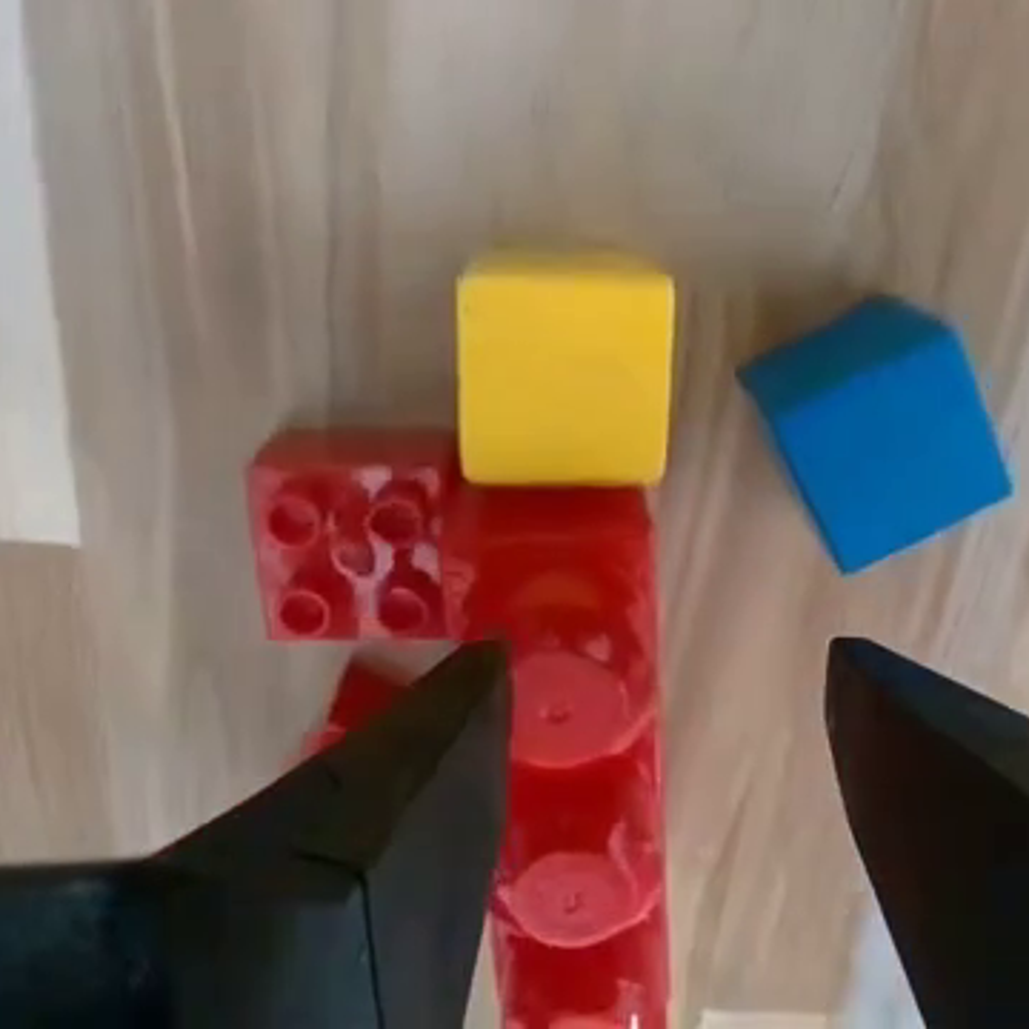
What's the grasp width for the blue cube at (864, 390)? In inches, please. 1.2 inches
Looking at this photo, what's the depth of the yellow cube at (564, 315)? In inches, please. 5.1 inches
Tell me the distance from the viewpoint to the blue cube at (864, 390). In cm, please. 13.5 centimeters
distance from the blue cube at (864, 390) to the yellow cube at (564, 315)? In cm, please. 4.5 centimeters
